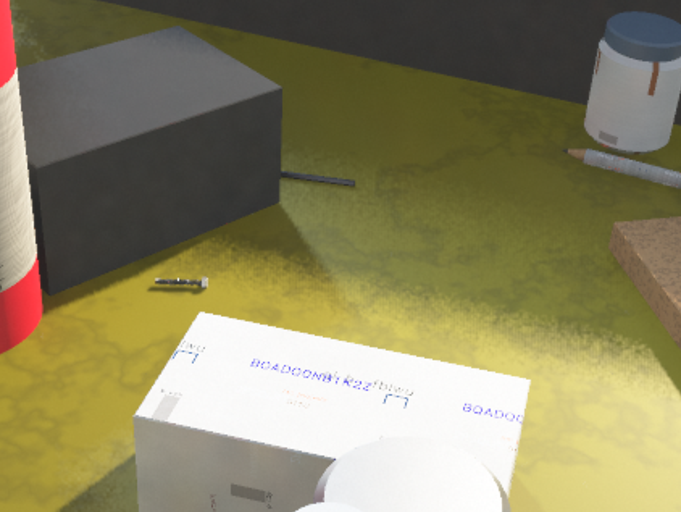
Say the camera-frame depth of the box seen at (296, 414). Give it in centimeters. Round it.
53
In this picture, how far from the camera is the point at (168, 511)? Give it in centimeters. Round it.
56
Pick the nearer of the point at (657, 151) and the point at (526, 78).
point at (657, 151)
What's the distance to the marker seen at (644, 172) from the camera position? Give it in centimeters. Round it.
84
